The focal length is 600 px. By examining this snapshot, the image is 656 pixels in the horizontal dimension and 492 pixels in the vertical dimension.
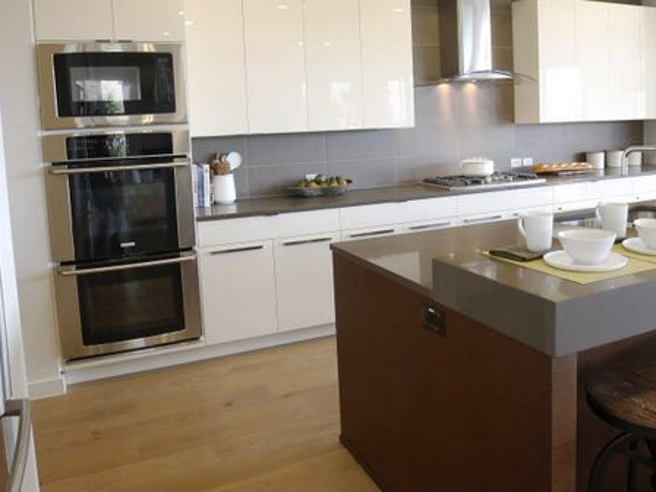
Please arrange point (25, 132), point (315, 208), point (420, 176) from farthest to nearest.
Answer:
1. point (420, 176)
2. point (315, 208)
3. point (25, 132)

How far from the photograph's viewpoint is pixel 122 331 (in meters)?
3.45

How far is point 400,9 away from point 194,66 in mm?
1476

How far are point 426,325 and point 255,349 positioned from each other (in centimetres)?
214

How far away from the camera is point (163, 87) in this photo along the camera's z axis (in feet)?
10.8

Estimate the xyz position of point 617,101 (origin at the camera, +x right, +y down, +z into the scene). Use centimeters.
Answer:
(252, -125, 488)

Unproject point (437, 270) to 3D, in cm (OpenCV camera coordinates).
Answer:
(31, 6, 167)

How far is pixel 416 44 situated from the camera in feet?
14.5

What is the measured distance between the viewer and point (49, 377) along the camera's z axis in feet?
11.2

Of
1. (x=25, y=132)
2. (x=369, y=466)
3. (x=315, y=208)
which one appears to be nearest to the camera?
(x=369, y=466)

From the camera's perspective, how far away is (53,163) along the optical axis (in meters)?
3.20

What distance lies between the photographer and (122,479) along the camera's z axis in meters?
2.58

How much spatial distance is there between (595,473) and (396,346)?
2.51 feet

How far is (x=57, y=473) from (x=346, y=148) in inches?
104

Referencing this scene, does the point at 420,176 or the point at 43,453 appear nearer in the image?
the point at 43,453

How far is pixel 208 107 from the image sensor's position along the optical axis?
3.66m

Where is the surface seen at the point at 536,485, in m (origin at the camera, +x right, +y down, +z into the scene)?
(0.51, 0.57, 1.46)

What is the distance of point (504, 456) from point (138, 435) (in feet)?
6.24

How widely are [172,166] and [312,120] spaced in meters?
1.01

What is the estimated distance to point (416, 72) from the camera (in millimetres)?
4455

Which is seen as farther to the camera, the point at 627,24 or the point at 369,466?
the point at 627,24

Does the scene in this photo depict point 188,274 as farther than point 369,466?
Yes

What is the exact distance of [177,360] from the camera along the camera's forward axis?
368 centimetres
